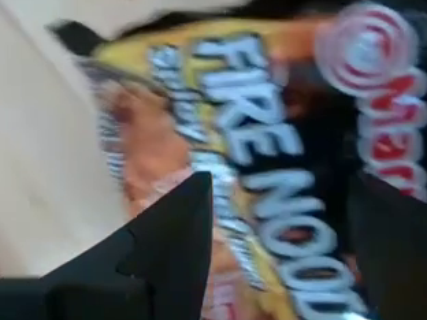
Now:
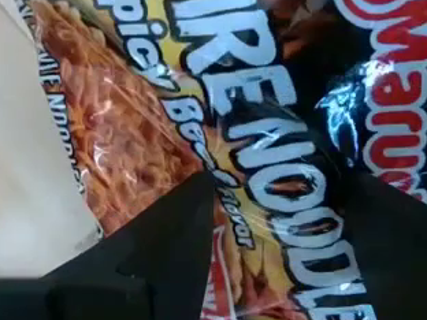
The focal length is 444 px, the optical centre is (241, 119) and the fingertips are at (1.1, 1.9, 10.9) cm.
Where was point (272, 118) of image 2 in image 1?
[283, 169]
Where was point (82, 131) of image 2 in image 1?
[133, 182]
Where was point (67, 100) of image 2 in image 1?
[124, 157]
